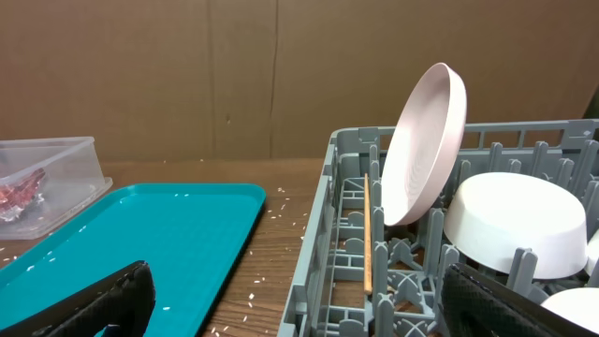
> Please find the distance between the teal tray at <178, 226> and the gripper's fingertips.
40.4 cm
> What is the distance that the fingertips are from the grey dish rack at <562, 164>?
43.0 cm
